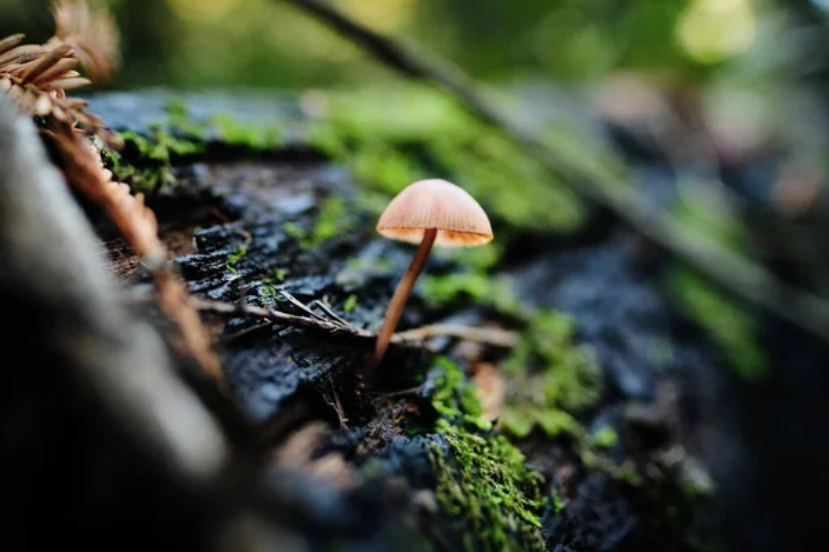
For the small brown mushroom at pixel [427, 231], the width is 1.5 centimeters.
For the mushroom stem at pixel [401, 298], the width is 0.2 centimeters.
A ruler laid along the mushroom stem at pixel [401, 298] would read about 2.6 centimeters.
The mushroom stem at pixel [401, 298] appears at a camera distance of 9.0 centimeters.
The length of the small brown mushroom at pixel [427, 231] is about 3.1 centimeters.
